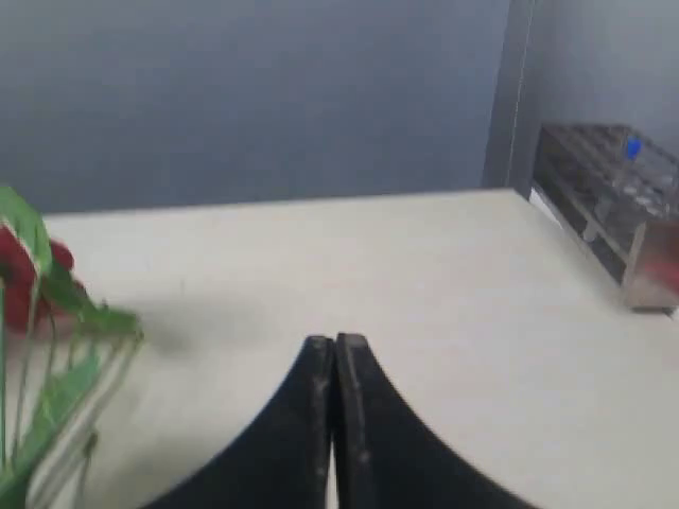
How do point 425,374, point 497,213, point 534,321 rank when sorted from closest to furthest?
point 425,374, point 534,321, point 497,213

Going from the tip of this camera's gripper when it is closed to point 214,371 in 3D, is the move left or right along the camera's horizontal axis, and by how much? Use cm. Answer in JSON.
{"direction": "left", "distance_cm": 9.7}

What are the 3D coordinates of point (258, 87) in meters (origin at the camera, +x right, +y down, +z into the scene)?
(-0.140, -0.253, 0.920)

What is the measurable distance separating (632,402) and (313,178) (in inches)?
28.64

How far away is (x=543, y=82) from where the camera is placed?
101.4 cm

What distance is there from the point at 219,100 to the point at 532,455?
30.01 inches

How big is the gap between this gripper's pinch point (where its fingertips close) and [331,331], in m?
0.343

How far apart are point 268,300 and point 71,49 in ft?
1.979

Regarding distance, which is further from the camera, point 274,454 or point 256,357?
point 256,357

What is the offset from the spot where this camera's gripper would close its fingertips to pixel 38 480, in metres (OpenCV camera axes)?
(-0.187, 0.125, 0.211)

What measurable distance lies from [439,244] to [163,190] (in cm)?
58.8

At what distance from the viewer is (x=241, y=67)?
89.8 cm

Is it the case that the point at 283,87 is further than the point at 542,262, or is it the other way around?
the point at 283,87

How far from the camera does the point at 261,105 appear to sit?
0.936m

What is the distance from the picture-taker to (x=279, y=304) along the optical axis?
49.4cm

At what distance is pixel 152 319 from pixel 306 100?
0.581 m

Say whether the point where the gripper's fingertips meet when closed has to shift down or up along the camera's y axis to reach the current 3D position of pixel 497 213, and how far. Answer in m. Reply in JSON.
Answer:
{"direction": "up", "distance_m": 0.055}

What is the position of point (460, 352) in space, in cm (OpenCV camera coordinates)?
(10.1, 10.0, 43.3)

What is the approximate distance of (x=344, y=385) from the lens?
93 millimetres

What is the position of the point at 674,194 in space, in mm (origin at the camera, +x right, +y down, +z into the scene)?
(305, -34, 480)

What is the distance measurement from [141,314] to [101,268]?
104mm

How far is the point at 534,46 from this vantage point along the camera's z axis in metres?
1.017

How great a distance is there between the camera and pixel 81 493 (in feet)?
1.059

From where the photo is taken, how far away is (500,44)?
0.979m

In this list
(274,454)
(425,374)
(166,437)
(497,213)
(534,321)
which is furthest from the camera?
(497,213)

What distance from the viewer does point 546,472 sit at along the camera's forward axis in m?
0.333

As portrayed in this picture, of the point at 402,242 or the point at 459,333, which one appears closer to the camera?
the point at 459,333
